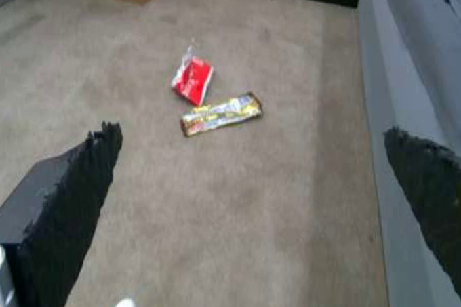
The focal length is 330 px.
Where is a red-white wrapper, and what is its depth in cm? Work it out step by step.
Position in the image: (193, 82)
Opposite edges: (178, 68), (209, 84)
Size in pixels = √((209 − 178)² + (84 − 68)²) = 35 px
True size ≈ 9.2 cm
Depth = focal length × true size ÷ size in pixels = 330 × 9.2 ÷ 35 = 86.7 cm
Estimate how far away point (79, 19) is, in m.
1.15
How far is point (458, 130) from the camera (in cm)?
31.3
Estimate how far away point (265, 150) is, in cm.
77.6
